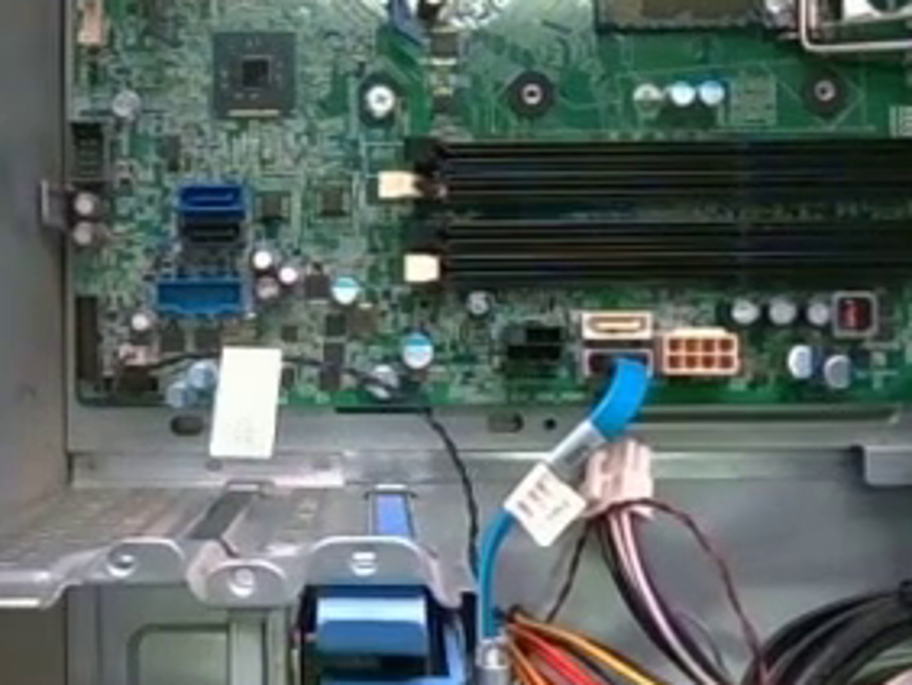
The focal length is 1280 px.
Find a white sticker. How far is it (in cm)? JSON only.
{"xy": [250, 369], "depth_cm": 27.4}
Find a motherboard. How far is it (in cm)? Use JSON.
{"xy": [451, 111], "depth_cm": 32.9}
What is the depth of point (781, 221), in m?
0.323
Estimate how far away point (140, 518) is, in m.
0.259
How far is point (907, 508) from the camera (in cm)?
33.5
